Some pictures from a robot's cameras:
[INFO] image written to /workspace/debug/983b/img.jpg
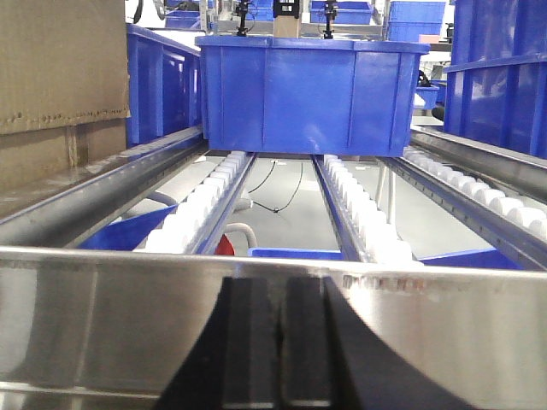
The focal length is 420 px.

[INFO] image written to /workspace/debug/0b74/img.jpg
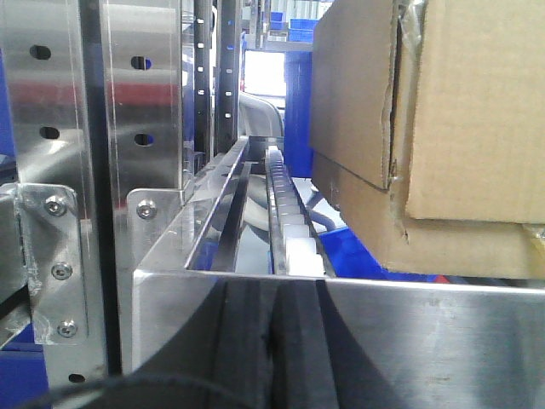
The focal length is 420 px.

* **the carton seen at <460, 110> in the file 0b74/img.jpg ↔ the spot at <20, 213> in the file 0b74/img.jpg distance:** 278mm
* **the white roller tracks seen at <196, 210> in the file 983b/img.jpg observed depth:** 377mm
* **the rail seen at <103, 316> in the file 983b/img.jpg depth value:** 192mm
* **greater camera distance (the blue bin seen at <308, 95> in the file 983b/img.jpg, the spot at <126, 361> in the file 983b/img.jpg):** The blue bin seen at <308, 95> in the file 983b/img.jpg
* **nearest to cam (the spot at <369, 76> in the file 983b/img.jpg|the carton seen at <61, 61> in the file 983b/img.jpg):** The carton seen at <61, 61> in the file 983b/img.jpg
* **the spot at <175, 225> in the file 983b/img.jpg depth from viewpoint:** 330mm
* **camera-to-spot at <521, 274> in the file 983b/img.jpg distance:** 186mm
